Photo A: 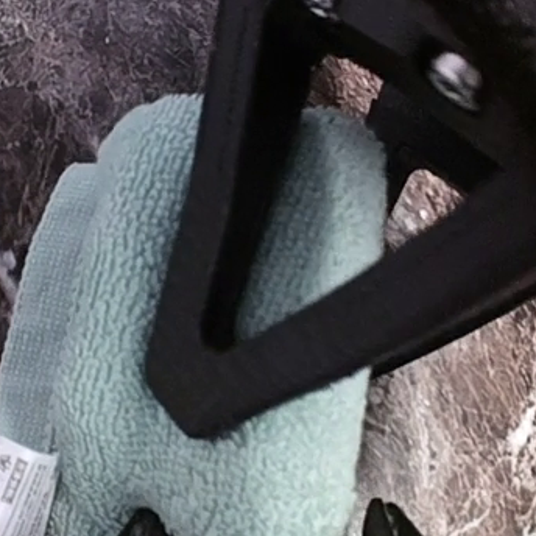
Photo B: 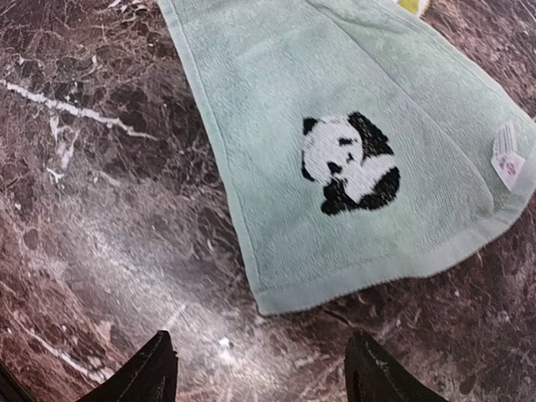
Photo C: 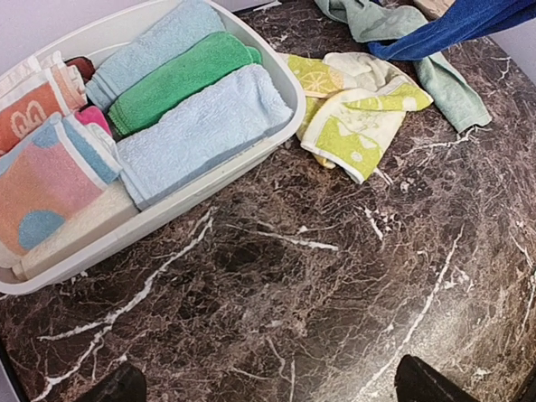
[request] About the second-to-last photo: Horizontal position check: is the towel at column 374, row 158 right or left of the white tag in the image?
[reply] left
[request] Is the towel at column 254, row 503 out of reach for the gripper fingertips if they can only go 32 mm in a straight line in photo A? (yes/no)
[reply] no
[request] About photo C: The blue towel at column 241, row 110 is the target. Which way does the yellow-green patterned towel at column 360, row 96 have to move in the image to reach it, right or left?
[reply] left
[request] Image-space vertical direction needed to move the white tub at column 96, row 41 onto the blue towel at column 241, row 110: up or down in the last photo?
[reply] down
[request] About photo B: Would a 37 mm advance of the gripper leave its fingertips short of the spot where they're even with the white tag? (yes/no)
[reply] yes
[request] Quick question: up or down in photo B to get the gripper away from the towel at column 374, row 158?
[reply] down
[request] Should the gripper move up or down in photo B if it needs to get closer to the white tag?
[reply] up
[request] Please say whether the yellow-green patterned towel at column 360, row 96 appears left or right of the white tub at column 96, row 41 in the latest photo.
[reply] right
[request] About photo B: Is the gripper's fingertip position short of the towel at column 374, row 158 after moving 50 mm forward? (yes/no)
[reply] yes
